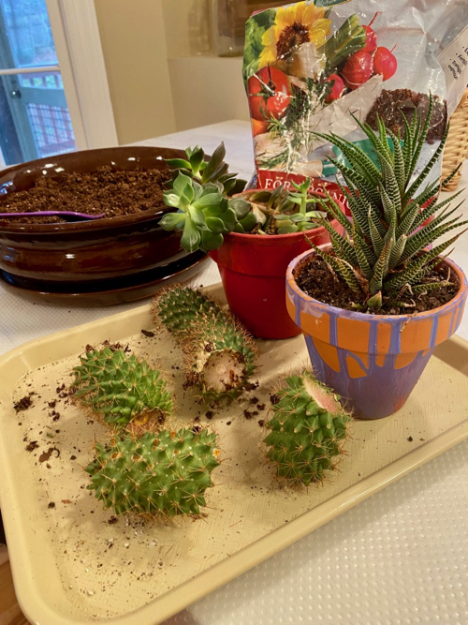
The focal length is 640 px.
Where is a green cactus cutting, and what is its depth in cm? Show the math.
Location: (155, 472)
Edges: (87, 486), (219, 463)
Size in pixels = √((219 - 87)² + (486 - 463)²) = 134 px
Actual size ≈ 7.1 cm
Distance from the camera = focal length × actual size / size in pixels = 640 × 7.1 / 134 = 33.9 cm
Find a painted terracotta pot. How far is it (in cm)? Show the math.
Location: (262, 277)
Edges: (249, 330), (256, 189)
Size in pixels = √((256 - 249)² + (330 - 189)²) = 141 px
Actual size ≈ 9.9 cm
Distance from the camera = focal length × actual size / size in pixels = 640 × 9.9 / 141 = 44.9 cm
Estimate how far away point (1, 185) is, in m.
0.571
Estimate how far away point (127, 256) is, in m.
0.488
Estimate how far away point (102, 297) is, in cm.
51.0
